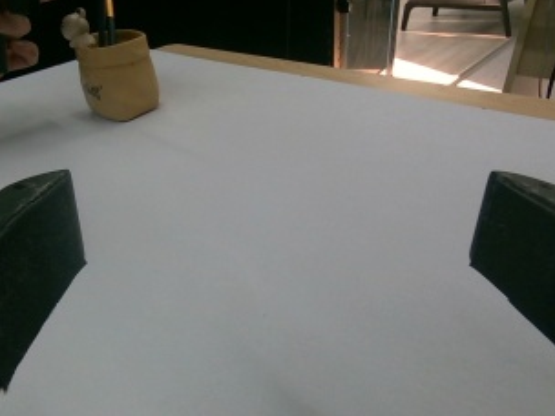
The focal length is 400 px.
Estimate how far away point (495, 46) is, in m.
2.622
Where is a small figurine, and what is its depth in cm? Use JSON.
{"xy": [77, 35], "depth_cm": 39.0}
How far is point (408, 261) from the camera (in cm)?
20.6
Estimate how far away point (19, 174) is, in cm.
34.1
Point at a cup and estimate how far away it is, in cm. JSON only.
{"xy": [119, 84], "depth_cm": 39.2}
